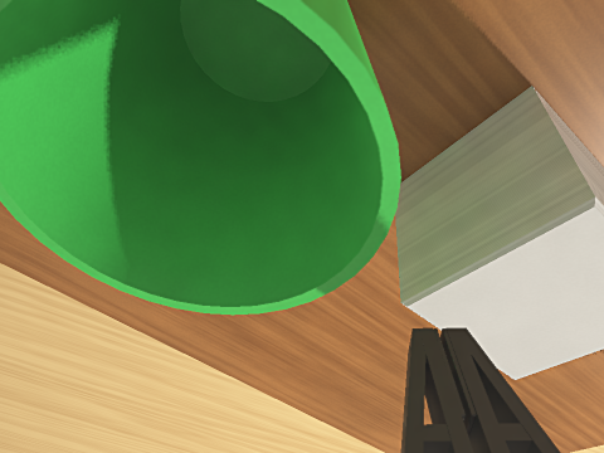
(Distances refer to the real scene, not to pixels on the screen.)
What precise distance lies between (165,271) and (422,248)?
78 millimetres

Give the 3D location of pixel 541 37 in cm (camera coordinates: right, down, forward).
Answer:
(7.2, -5.6, 13.4)

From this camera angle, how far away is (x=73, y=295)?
0.253m

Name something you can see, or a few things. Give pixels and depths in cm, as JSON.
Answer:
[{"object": "cup", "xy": [184, 142], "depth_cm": 13.3}, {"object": "block", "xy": [531, 246], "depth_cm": 11.3}]

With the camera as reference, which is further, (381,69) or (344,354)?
(344,354)

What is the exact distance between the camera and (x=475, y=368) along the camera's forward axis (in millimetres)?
92

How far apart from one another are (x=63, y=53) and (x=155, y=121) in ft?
0.119

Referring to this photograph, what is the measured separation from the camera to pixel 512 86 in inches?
5.73

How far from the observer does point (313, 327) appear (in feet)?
0.819

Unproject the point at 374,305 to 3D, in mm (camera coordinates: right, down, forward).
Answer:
(37, 40, 230)

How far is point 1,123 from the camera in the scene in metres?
0.084

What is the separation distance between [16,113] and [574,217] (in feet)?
0.397

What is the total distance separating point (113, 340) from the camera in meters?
0.285

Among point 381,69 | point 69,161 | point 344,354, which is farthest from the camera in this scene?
point 344,354

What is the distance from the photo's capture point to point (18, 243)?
22.7 cm

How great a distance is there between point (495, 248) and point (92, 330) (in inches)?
9.73

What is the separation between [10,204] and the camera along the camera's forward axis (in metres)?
0.090

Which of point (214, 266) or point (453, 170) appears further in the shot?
point (453, 170)
